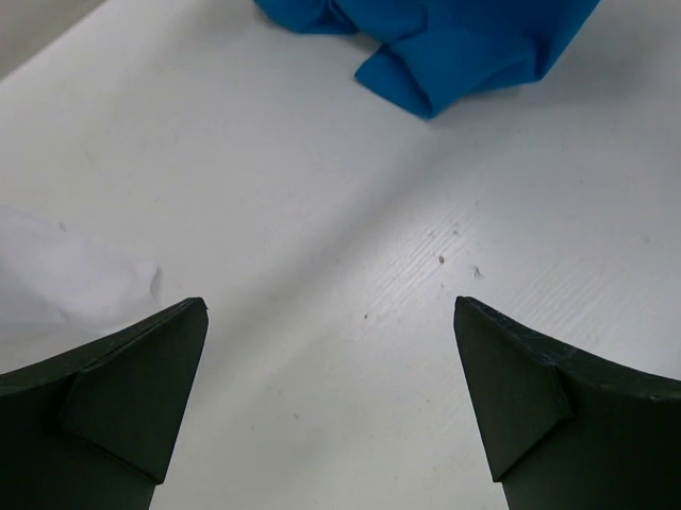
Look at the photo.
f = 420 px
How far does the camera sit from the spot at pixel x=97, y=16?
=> 47.8 centimeters or so.
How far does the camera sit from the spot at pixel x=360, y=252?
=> 32.3 centimeters or so.
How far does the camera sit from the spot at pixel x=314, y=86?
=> 38.9 centimeters or so.
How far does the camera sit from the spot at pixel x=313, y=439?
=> 27.9 centimeters or so.
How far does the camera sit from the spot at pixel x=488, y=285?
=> 29.9 centimeters or so.
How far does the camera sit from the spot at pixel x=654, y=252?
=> 28.9 centimeters or so.
